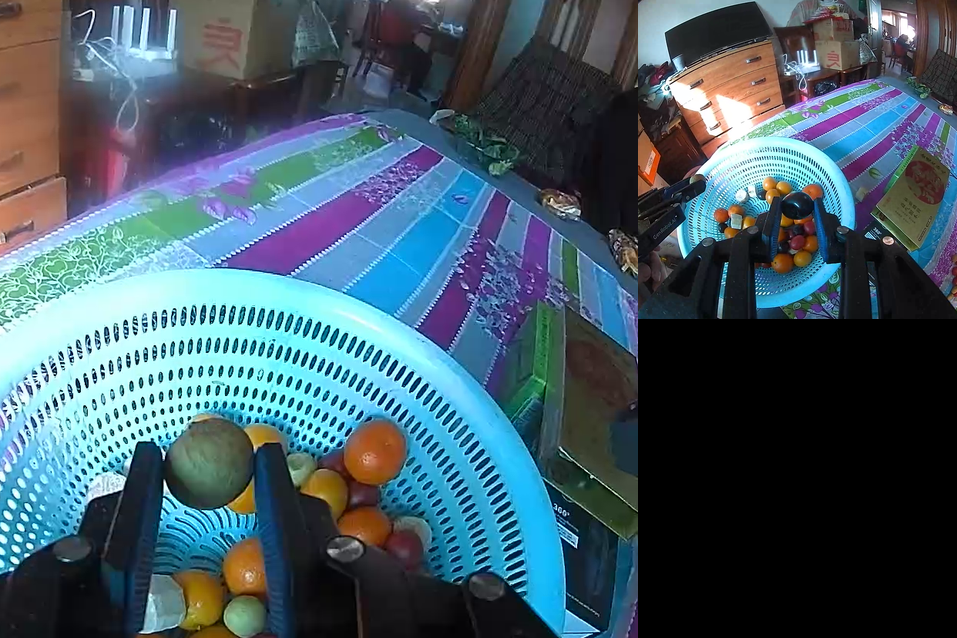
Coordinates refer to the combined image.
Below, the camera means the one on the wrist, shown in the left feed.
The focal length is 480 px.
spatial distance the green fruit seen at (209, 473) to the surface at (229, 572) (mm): 172
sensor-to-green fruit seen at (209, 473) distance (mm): 107
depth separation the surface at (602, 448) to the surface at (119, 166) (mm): 939
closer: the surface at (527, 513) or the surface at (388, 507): surface at (527, 513)
